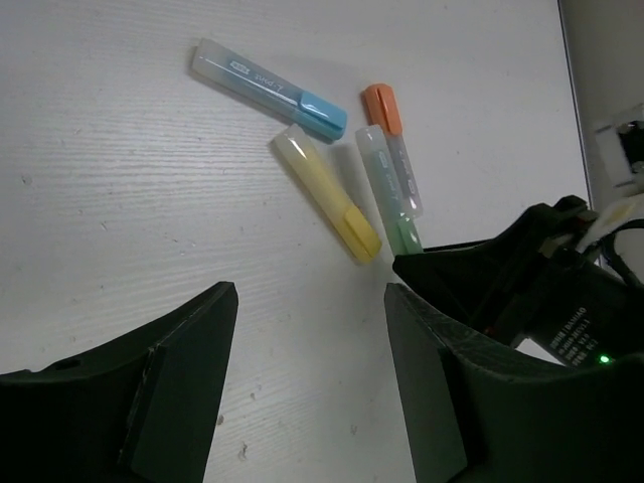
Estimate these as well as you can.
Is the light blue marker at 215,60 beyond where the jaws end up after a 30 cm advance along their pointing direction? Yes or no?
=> no
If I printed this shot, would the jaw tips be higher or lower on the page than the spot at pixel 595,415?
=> higher
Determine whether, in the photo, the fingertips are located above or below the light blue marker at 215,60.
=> below
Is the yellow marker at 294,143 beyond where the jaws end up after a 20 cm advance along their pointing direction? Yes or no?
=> no
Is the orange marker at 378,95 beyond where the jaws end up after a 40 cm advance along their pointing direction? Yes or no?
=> no
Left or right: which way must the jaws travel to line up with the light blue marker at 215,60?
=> left
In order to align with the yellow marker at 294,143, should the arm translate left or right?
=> left
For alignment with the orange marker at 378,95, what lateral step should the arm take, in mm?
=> 51 mm right
